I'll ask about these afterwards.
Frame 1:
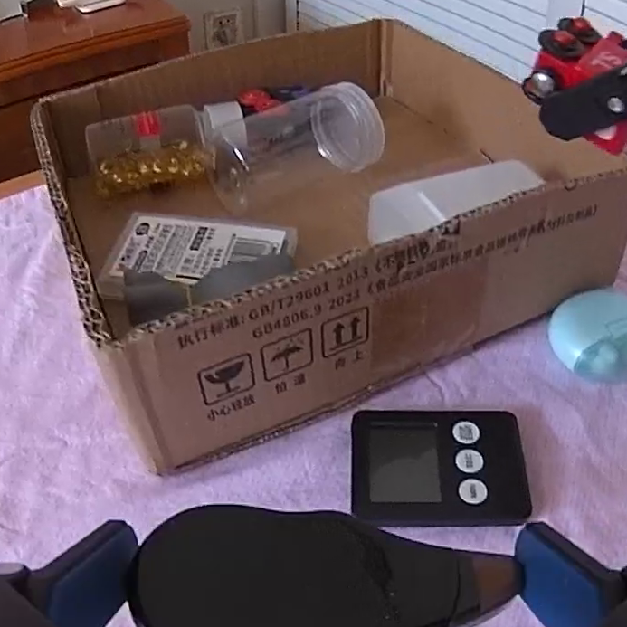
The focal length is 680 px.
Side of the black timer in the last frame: right.
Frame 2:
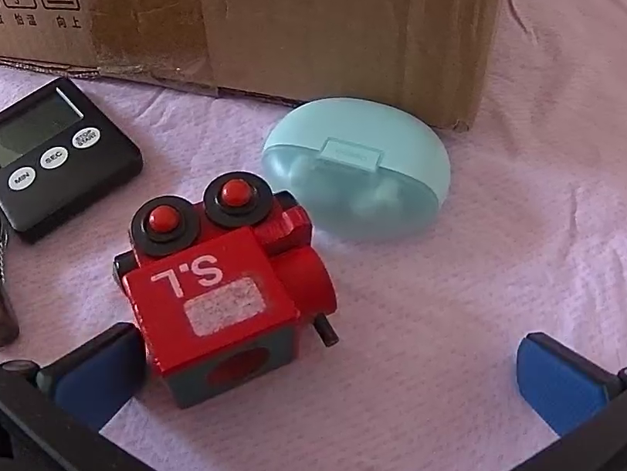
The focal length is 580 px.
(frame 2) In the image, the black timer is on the left.
